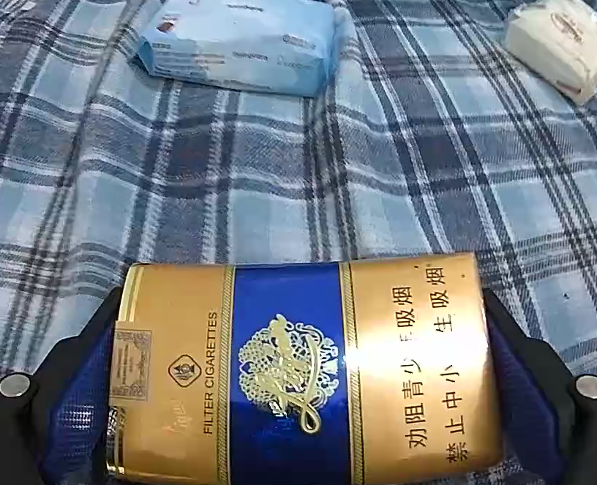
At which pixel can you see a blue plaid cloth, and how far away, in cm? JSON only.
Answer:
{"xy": [9, 152], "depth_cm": 14.7}

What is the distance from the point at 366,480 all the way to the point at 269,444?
2.2cm

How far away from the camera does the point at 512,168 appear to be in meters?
0.164

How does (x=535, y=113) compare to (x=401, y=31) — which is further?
(x=401, y=31)

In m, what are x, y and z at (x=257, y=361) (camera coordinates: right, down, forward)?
(-0.008, 0.025, 0.093)

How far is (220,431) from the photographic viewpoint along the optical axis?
0.086m

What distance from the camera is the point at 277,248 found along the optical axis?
13.8cm

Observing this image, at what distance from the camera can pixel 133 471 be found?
8.3cm

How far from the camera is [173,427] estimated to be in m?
0.087

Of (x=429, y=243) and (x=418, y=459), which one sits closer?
(x=418, y=459)

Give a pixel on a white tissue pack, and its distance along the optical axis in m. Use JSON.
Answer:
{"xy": [566, 41], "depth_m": 0.179}

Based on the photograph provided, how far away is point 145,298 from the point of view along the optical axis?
0.099 m

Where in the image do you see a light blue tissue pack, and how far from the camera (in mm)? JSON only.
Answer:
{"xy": [241, 37], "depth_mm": 159}

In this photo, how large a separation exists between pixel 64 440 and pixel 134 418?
0.065 ft

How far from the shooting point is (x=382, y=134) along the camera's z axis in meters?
0.169

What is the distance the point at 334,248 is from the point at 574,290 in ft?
0.287

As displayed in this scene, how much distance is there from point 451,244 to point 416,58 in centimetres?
10.3

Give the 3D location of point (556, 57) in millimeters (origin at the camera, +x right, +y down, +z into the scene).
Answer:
(129, -87, 182)

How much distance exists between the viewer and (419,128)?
0.171 meters
